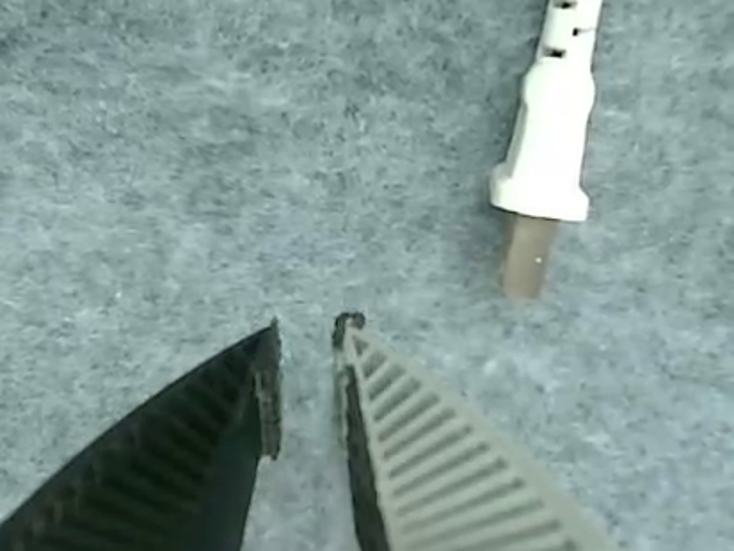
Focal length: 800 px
<question>How far apart are the spot at (57, 370) and the spot at (598, 292) in real space, point to point, in meters?</question>
<answer>0.107</answer>
<question>Please tell me whether the spot at (322, 509) or the spot at (503, 68) is farther from the camera.</question>
<answer>spot at (322, 509)</answer>
<question>how far away is the spot at (89, 187) from the camera in this shot
Measure in meters.</question>
<answer>0.142</answer>
<question>What's the distance to the spot at (57, 370) from the camera position, in meters?</question>
<answer>0.160</answer>
<question>the spot at (614, 276) further than 0.06 meters from cam
(Y/N)</question>
<answer>Y</answer>
<question>Check whether the distance from the camera to the spot at (340, 194) is below 0.07 meters. (Y/N)</question>
<answer>N</answer>
<question>How much distance lies between the spot at (322, 509) and the spot at (89, 187), point to point, in meters?</question>
<answer>0.084</answer>
<question>Need depth of the spot at (598, 292) from the camera. Measure in meters.</question>
<answer>0.153</answer>
